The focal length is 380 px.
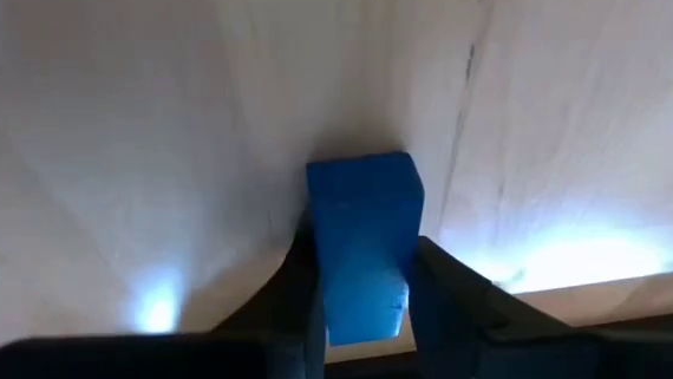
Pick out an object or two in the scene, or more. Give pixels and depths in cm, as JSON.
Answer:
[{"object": "blue block", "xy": [358, 246], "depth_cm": 8.6}]

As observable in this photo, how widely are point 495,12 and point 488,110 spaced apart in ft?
0.064

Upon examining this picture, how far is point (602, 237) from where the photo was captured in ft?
0.385

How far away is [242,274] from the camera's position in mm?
105

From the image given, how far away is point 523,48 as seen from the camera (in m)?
0.071

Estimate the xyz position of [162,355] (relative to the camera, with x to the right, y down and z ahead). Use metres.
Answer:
(-0.016, 0.015, 0.034)

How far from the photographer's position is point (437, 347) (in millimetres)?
76

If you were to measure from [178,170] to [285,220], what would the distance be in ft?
0.089

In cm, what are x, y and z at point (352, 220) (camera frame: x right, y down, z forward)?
(0.3, 0.6, 8.0)

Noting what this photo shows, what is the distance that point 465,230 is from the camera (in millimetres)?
105

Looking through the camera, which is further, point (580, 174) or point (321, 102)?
point (580, 174)

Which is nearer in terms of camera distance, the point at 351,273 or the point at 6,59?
the point at 6,59

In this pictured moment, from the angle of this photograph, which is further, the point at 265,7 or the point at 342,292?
the point at 342,292

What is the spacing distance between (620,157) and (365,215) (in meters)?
0.065

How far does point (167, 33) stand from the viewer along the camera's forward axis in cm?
5.9

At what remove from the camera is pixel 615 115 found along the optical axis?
85 millimetres

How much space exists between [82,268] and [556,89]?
0.117m

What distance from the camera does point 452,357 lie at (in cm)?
7.0
